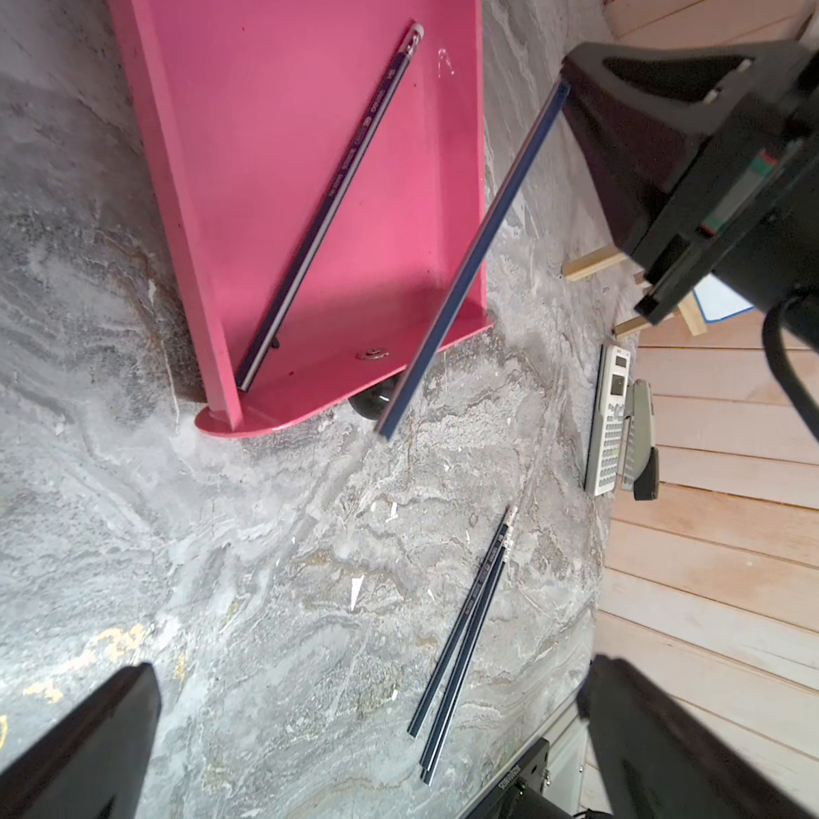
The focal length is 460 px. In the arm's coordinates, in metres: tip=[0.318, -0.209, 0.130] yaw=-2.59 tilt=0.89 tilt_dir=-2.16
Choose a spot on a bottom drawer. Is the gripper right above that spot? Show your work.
Bottom drawer: pixel (295, 142)
Where the gripper would land: (140, 533)
Gap right in the picture ≈ 0.065 m
Gap up in the picture ≈ 0.143 m
Picture right, in the arm's axes = (cos(yaw), sin(yaw)) = (cos(-2.59), sin(-2.59)) = (-0.852, -0.524)
Picture up, in the arm's axes = (-sin(yaw), cos(yaw)) = (0.524, -0.852)
Move = gap right × picture right + gap up × picture up = 0.065 × (-0.852, -0.524) + 0.143 × (0.524, -0.852) = (0.020, -0.156) m
Goal = tip + move = (0.318, -0.209) + (0.020, -0.156) = (0.338, -0.365) m
Length of the move = √(0.020² + (-0.156)²) = 0.157 m
Lined up (within 0.02 m)? 0.157 ≥ 0.02, so no
